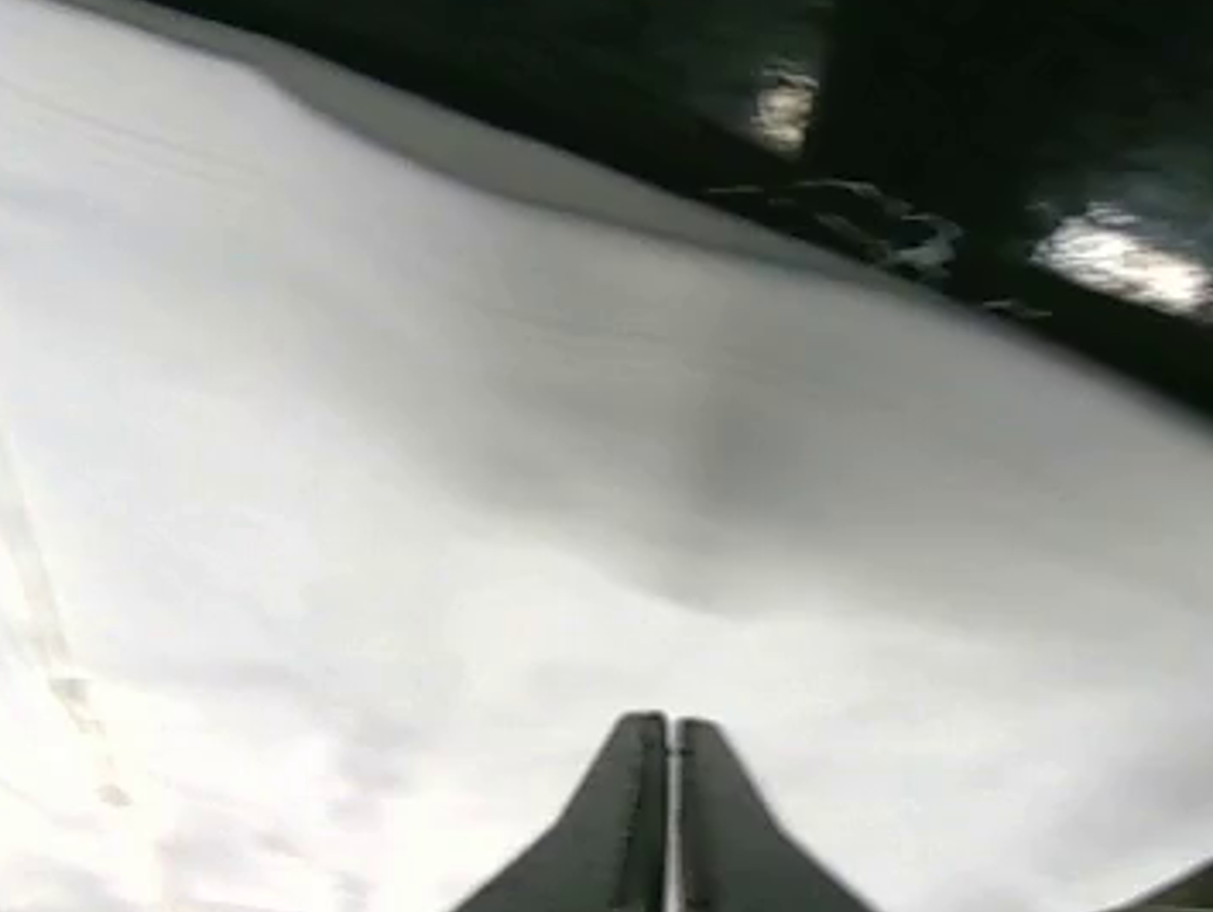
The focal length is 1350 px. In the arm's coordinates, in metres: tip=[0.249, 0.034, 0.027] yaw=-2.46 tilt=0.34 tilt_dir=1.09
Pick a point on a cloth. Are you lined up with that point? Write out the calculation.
Cloth: at (145, 502)
Going straight down, the gripper lands at: (719, 595)
Error right in the picture ≈ -0.082 m
Error up in the picture ≈ -0.012 m, after correcting for the viewing angle (in raw pixels, the point is above the landing spot)
Picture right, in the arm's axes = (cos(yaw), sin(yaw)) = (cos(-2.46), sin(-2.46)) = (-0.777, -0.630)
Picture up, in the arm's axes = (-sin(yaw), cos(yaw)) = (0.630, -0.777)
Move = error right * picture right + error up * picture up = -0.082 * (-0.777, -0.630) + (-0.012) * (0.630, -0.777) = (0.056, 0.061) m
Target = tip + move = (0.249, 0.034) + (0.056, 0.061) = (0.305, 0.095) m
Distance to move = sqrt(0.056^2 + 0.061^2) = 0.083 m
Lined up (within 0.02 m)? 0.083 >= 0.02, so no
